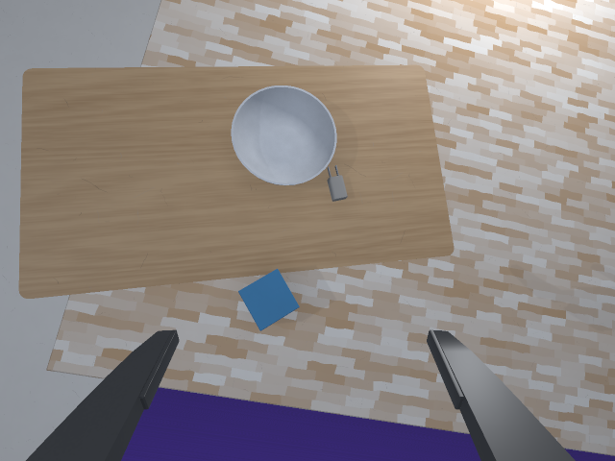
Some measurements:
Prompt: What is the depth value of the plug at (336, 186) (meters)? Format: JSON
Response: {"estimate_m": 0.495}

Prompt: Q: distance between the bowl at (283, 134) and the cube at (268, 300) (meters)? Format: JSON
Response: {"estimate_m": 0.260}

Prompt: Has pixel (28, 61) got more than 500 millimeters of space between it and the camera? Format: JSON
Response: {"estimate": true}

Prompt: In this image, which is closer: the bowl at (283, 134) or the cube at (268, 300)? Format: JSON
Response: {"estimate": "cube"}

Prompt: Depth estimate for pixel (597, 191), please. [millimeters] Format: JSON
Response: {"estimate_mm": 577}

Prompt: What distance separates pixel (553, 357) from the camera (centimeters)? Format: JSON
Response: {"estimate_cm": 51.9}

